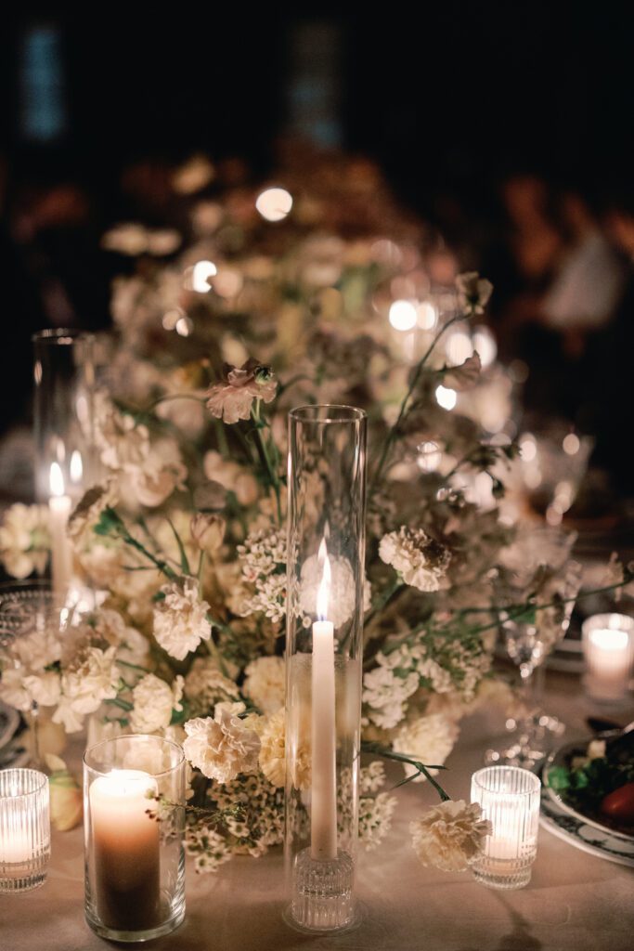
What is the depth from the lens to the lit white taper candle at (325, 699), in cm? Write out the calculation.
Edge pixels: (323, 539), (323, 859)
True size across the view ≈ 29.0 cm
Size in pixels = 859 - 539 = 320 px
Focal length ≈ 1160 px
Depth = focal length · true size / size in pixels = 1160 · 29.0 / 320 = 105.1 cm
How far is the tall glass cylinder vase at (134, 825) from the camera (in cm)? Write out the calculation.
Edge pixels: (134, 734), (134, 942)
True size across the view ≈ 18.8 cm
Size in pixels = 942 - 734 = 208 px
Depth = focal length · true size / size in pixels = 1160 · 18.8 / 208 = 104.8 cm
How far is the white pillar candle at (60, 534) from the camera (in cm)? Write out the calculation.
Edge pixels: (58, 464), (61, 605)
True size across the view ≈ 17.8 cm
Size in pixels = √((61 - 58)² + (605 - 464)²) = 141 px
Depth = focal length · true size / size in pixels = 1160 · 17.8 / 141 = 146.4 cm
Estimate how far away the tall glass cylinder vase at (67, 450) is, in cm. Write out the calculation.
Edge pixels: (64, 330), (64, 605)
True size across the view ≈ 35.3 cm
Size in pixels = 605 - 330 = 275 px
Depth = focal length · true size / size in pixels = 1160 · 35.3 / 275 = 148.9 cm
